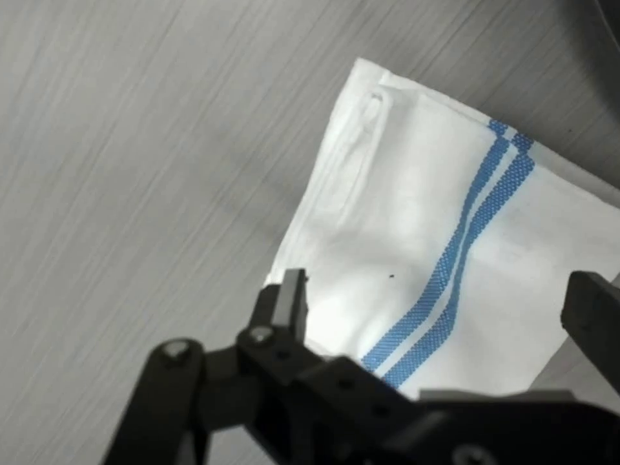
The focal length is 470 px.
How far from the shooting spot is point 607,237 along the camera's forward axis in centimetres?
21.9

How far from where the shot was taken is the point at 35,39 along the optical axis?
226 mm

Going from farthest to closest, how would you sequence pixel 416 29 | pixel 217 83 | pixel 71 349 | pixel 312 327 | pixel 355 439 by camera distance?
pixel 71 349
pixel 312 327
pixel 217 83
pixel 416 29
pixel 355 439

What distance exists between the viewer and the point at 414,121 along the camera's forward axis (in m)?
0.204

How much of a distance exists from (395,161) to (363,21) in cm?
6.3

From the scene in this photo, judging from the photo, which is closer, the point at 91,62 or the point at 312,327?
the point at 91,62

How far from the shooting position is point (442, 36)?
0.206 meters

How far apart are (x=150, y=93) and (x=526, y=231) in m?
0.193

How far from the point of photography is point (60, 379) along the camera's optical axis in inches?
12.66

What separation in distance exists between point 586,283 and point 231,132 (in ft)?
0.551

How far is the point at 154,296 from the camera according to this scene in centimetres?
28.4

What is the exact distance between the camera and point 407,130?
0.206m

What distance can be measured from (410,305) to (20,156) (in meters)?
0.214

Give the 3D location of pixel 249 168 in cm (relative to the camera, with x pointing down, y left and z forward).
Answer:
(-3.3, 3.0, 24.2)

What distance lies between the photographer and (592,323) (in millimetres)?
139

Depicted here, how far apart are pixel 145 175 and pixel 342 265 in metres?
0.111

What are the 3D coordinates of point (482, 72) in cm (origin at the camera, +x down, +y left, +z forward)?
(-7.3, -7.8, 21.0)

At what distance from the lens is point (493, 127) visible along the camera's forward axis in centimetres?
21.0

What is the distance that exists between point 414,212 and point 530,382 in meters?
0.126

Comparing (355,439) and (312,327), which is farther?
(312,327)

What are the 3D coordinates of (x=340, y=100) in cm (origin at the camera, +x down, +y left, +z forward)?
(-5.8, -1.3, 20.8)

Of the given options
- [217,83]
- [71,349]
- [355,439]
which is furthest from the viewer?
[71,349]

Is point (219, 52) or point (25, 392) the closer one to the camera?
point (219, 52)
